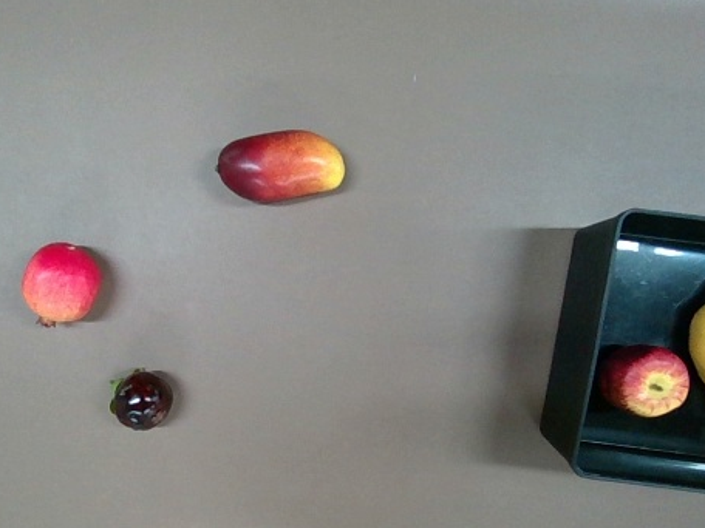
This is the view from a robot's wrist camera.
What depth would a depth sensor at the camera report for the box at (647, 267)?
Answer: 0.608 m
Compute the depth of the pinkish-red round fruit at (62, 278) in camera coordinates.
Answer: 0.574 m
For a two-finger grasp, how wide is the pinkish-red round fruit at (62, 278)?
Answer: 0.074 m
